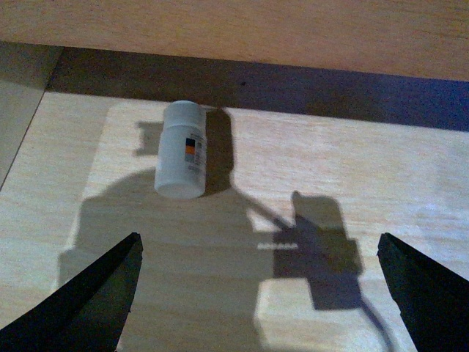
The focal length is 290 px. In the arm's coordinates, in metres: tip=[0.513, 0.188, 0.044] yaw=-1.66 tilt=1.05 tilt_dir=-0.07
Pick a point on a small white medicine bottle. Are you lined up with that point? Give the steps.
Small white medicine bottle: pixel (179, 177)
Where the gripper would land if it went straight down: (251, 283)
Offset right in the image ≈ -0.038 m
Offset up in the image ≈ 0.049 m
Image right, in the arm's axes = (cos(yaw), sin(yaw)) = (cos(-1.66), sin(-1.66)) = (-0.089, -0.996)
Image up, in the arm's axes = (-sin(yaw), cos(yaw)) = (0.996, -0.089)
Move = offset right × image right + offset up × image up = -0.038 × (-0.089, -0.996) + 0.049 × (0.996, -0.089) = (0.052, 0.033) m
Goal = tip + move = (0.513, 0.188) + (0.052, 0.033) = (0.565, 0.221) m
Length of the move = √(0.052² + 0.033²) = 0.062 m
Lined up (within 0.02 m)? 0.062 ≥ 0.02, so no
